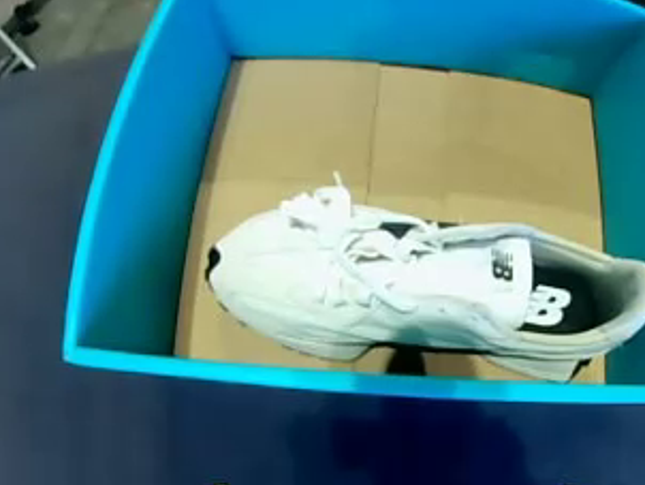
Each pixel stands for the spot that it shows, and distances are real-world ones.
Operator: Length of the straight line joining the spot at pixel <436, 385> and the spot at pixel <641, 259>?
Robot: They're about 21.6 centimetres apart.
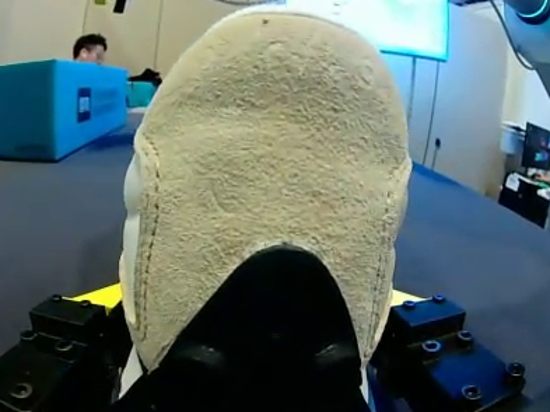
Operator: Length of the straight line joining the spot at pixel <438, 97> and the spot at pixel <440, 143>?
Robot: They're about 40.1 centimetres apart.
